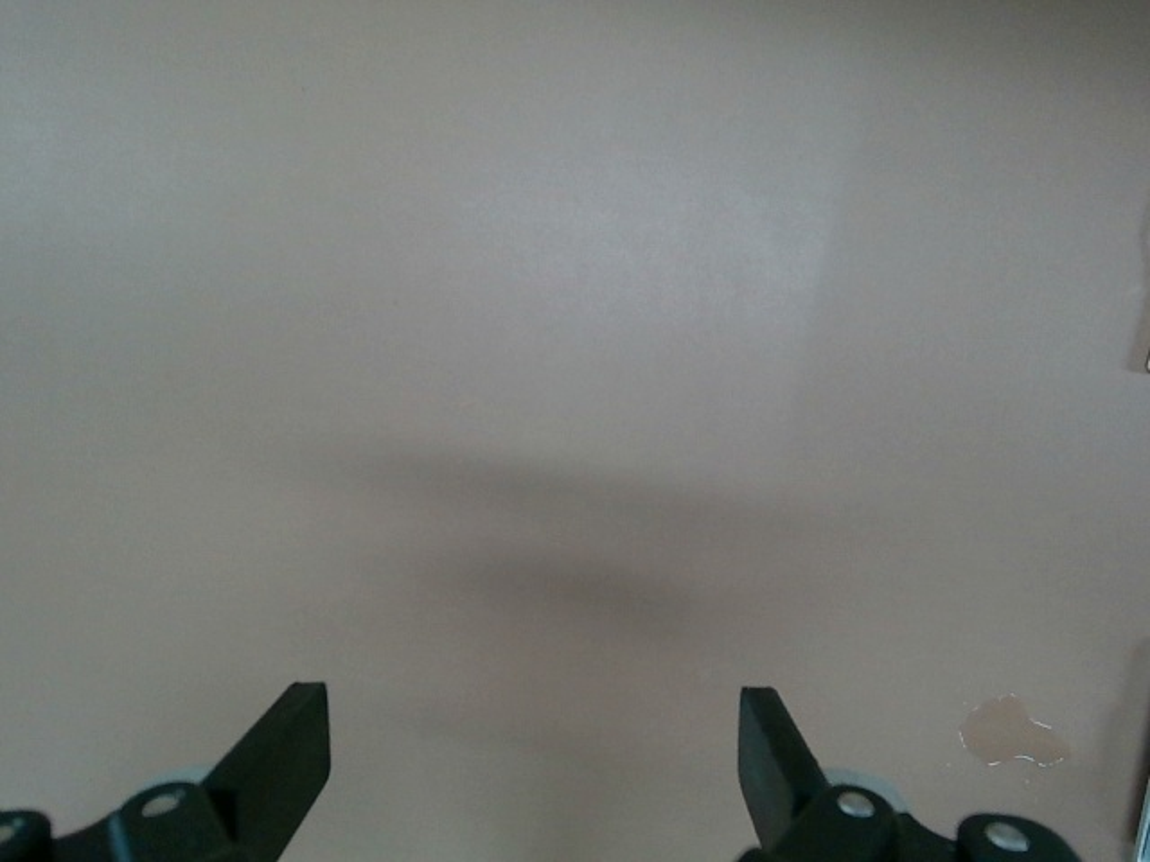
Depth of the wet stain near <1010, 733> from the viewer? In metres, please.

Its depth is about 0.560 m.

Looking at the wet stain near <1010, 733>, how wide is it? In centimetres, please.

roughly 5.1 cm

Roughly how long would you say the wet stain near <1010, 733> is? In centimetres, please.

I'd put the wet stain near <1010, 733> at 7.3 cm.

